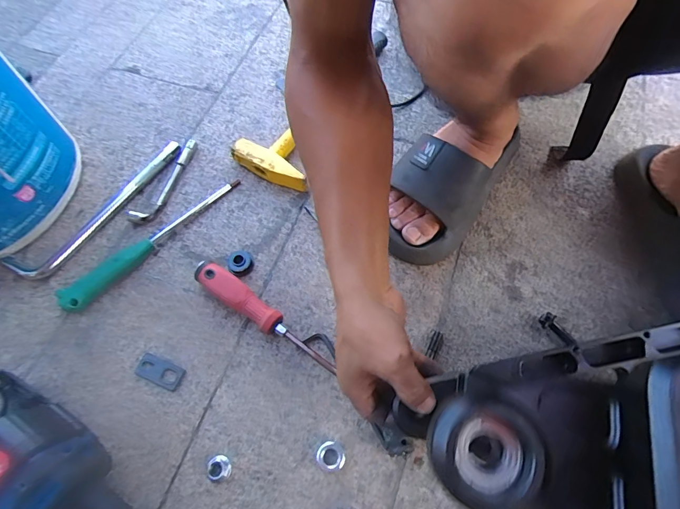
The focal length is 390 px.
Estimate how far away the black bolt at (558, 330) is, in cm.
41.7
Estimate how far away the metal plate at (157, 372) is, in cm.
41.6
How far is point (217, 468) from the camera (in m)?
0.366
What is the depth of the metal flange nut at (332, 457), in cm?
37.5
